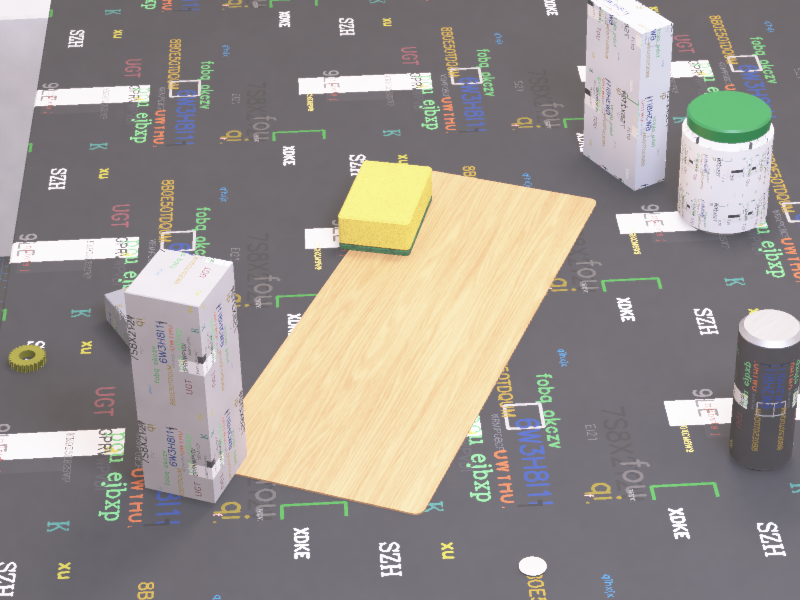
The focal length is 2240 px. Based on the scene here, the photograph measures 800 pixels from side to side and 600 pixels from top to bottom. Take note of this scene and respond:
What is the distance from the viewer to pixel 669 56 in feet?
7.164

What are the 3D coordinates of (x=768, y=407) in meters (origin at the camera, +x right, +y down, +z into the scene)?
(0.302, 0.088, 1.835)

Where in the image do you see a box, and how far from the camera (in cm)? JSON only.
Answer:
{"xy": [627, 90], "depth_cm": 220.1}

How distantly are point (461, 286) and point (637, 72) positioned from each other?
279 millimetres

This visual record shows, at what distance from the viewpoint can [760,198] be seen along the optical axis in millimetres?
2163

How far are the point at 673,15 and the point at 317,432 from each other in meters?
0.862

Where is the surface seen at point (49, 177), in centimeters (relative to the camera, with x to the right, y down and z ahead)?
(-36.0, -12.6, 229.3)

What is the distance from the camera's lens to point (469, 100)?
2409mm

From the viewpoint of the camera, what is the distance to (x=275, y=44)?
99.34 inches

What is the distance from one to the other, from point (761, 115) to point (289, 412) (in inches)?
21.65

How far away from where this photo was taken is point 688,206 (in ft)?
7.140

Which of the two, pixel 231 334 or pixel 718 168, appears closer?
pixel 231 334

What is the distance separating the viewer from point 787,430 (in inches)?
73.07

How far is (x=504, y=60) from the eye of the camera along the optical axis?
2482mm

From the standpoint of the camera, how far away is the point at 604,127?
7.410 feet

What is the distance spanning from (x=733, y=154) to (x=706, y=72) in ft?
1.145

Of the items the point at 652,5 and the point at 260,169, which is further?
the point at 652,5

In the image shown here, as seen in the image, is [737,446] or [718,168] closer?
[737,446]
